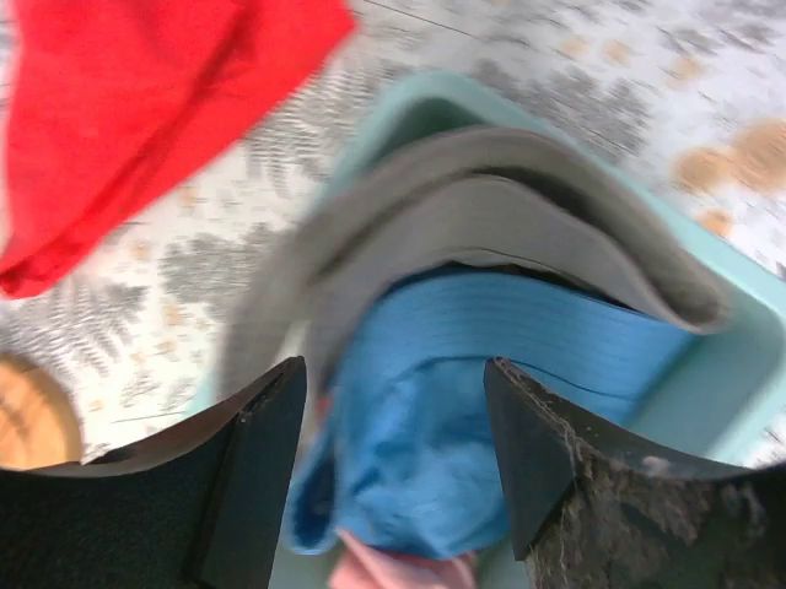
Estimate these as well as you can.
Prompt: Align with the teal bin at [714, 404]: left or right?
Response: right

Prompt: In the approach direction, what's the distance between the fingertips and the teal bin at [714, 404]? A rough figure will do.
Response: about 2 cm

